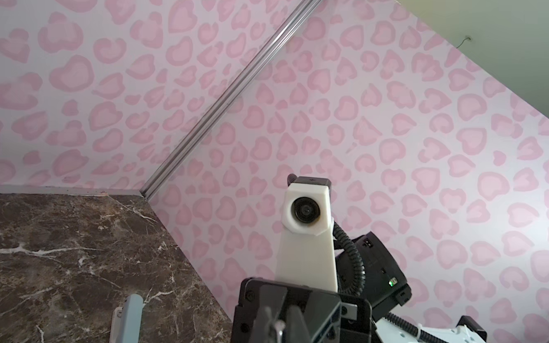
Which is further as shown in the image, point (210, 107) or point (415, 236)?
point (210, 107)

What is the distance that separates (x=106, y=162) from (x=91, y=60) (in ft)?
0.928

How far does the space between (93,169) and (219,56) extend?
41.6 centimetres

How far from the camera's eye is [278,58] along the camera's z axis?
33.85 inches

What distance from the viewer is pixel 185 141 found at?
0.886 m

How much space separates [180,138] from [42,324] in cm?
55.2

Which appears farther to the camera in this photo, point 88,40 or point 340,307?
point 88,40

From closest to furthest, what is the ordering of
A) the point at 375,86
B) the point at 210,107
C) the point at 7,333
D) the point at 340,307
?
1. the point at 340,307
2. the point at 7,333
3. the point at 375,86
4. the point at 210,107

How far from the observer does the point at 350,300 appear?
8.26 inches

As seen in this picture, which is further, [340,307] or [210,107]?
[210,107]

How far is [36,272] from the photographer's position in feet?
1.517

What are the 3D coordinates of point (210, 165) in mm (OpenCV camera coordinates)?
(-208, -19, 898)

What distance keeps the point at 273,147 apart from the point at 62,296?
582mm

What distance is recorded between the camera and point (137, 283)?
606 millimetres

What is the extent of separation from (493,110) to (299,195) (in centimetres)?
77.4

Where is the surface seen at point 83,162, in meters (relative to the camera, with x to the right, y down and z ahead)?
(-0.451, -0.021, 0.656)

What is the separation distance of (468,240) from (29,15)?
3.220 feet

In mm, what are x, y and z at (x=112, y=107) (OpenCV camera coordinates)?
(-357, -131, 609)

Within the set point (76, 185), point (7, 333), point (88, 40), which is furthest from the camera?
point (76, 185)

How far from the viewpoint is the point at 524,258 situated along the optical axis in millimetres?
673

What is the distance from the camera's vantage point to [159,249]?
0.744 m

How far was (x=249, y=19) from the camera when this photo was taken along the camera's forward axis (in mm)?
721

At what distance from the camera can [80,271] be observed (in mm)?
523
